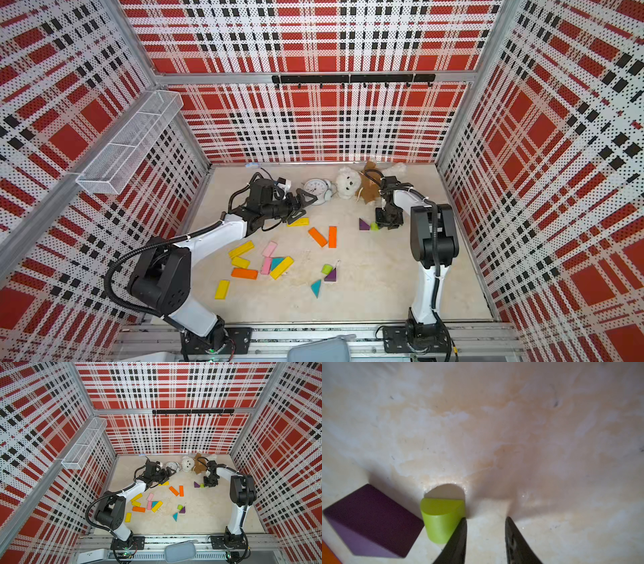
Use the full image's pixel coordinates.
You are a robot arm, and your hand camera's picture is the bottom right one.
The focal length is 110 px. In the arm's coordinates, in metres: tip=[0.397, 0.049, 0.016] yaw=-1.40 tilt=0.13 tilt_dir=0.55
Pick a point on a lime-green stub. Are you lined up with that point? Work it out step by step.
Lime-green stub: pixel (442, 519)
Where the gripper would land: (484, 518)
Error right in the picture ≈ -0.030 m
Error up in the picture ≈ 0.015 m
Picture right, in the arm's axes = (cos(yaw), sin(yaw)) = (cos(-1.40), sin(-1.40)) = (0.170, -0.985)
Picture up, in the arm's axes = (-sin(yaw), cos(yaw)) = (0.985, 0.170)
Move = error right × picture right + error up × picture up = -0.030 × (0.170, -0.985) + 0.015 × (0.985, 0.170) = (0.010, 0.032) m
New position = tip + move = (0.397, 0.049) + (0.010, 0.032) = (0.407, 0.081) m
Distance to move = √(0.010² + 0.032²) = 0.034 m
Lined up (within 0.02 m)? 0.034 ≥ 0.02, so no
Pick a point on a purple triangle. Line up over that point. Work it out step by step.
Purple triangle: pixel (370, 519)
Where the gripper would land: (484, 518)
Error right in the picture ≈ -0.083 m
Error up in the picture ≈ 0.014 m
Picture right, in the arm's axes = (cos(yaw), sin(yaw)) = (cos(-1.40), sin(-1.40)) = (0.170, -0.985)
Picture up, in the arm's axes = (-sin(yaw), cos(yaw)) = (0.985, 0.170)
Move = error right × picture right + error up × picture up = -0.083 × (0.170, -0.985) + 0.014 × (0.985, 0.170) = (0.000, 0.084) m
New position = tip + move = (0.397, 0.049) + (0.000, 0.084) = (0.397, 0.133) m
Distance to move = √(0.000² + 0.084²) = 0.084 m
Lined up before moving (within 0.02 m)? 0.084 ≥ 0.02, so no
